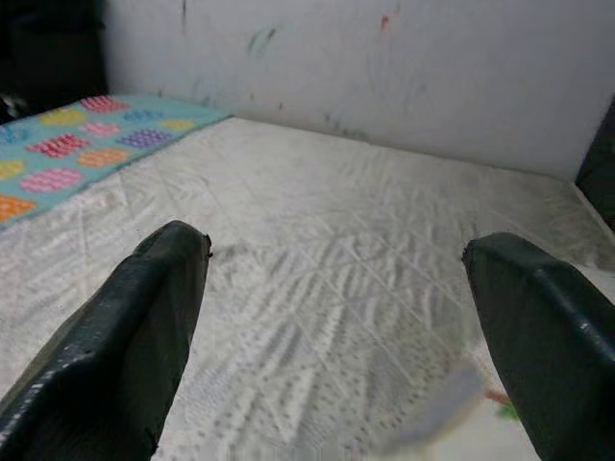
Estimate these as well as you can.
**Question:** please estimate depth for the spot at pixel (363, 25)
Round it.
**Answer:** 124 centimeters.

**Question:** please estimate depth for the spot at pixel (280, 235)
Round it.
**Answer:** 81 centimeters.

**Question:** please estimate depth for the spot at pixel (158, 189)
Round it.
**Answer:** 93 centimeters.

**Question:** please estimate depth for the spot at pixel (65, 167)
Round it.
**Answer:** 98 centimeters.

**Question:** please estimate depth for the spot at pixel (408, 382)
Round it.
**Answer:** 53 centimeters.

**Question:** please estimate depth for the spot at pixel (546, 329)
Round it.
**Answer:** 7 centimeters.

